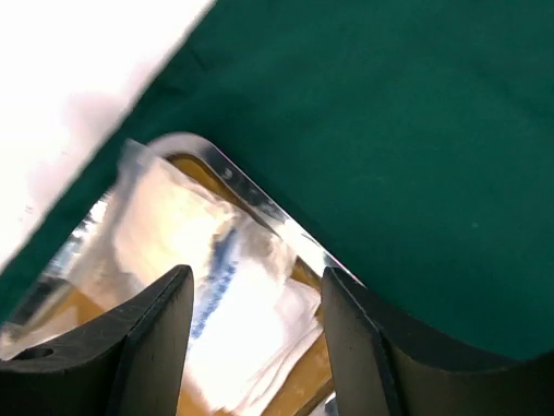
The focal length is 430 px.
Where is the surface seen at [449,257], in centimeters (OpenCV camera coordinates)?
(8.4, 2.4, 21.2)

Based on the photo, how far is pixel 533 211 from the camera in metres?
0.202

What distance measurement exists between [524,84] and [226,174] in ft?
0.514

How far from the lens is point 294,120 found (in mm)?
247

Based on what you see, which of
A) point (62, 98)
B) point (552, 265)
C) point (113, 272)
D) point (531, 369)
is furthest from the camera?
point (62, 98)

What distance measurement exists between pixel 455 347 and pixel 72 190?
280mm

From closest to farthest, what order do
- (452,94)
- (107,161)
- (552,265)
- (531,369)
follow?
(531,369) < (552,265) < (452,94) < (107,161)

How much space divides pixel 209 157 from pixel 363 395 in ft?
0.614

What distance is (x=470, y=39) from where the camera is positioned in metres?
0.222

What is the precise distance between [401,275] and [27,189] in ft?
0.908

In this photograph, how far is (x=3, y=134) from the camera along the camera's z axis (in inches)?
13.20

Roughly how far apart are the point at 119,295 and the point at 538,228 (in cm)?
22.7

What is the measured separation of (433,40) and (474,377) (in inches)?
8.66

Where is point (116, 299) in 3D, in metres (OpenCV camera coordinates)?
(-0.099, 0.056, 0.258)

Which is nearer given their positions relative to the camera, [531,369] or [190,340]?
[531,369]

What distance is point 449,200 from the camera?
0.215 metres

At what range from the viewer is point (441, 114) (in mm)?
222

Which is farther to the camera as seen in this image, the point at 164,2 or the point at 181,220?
the point at 164,2

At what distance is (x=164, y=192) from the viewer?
9.64 inches

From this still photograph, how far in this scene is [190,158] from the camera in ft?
0.855

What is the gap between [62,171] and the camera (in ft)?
1.013

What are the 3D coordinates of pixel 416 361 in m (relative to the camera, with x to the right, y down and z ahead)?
(0.021, 0.023, 0.064)

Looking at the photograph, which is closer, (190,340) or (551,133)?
(551,133)
